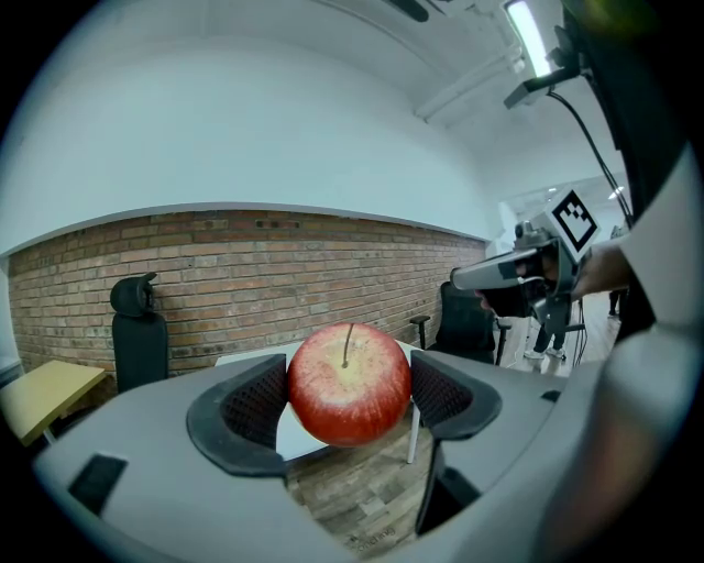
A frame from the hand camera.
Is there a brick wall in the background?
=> Yes, there is a brick wall in the background.
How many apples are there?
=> There is one apple.
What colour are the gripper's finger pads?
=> The gripper's finger pads are black.
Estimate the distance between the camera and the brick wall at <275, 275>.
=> around 76.0 cm
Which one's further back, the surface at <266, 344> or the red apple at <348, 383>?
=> the surface at <266, 344>
